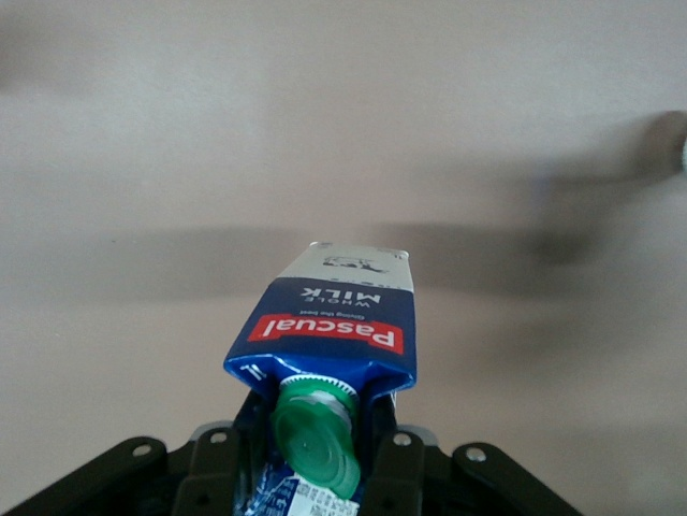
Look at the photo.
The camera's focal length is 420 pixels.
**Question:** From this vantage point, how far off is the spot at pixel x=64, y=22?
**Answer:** 425 mm

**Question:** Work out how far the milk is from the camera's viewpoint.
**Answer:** 162 mm

